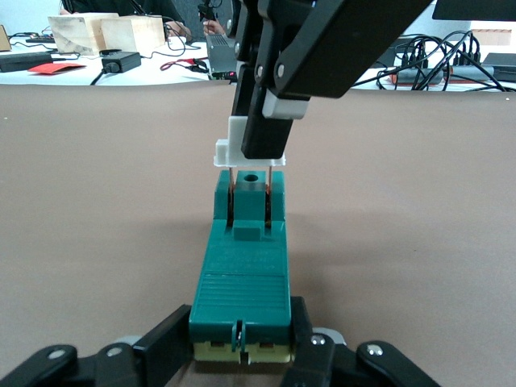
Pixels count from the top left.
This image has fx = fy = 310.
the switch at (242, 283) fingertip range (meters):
0.034
